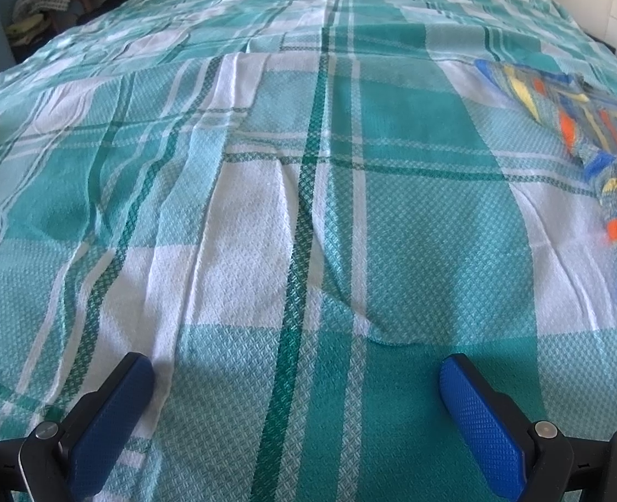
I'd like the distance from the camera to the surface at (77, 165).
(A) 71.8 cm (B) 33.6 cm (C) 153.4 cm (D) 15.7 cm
(D)
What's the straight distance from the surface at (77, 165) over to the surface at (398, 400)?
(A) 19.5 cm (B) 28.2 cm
(A)
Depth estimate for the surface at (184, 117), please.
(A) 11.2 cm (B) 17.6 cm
(B)
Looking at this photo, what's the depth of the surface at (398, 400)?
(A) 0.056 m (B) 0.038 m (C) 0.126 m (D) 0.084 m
(D)
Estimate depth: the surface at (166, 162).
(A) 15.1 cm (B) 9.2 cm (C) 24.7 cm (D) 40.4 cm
(A)
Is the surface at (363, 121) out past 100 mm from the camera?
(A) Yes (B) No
(A)
